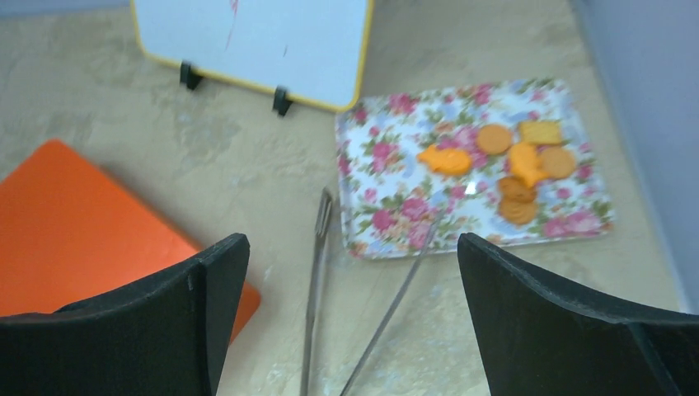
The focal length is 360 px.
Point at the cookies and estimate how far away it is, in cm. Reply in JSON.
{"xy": [515, 161], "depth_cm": 41.0}
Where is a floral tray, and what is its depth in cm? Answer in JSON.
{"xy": [387, 165], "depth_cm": 44.2}
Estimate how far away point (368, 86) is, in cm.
49.4
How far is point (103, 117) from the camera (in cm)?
51.3
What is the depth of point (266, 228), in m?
0.429
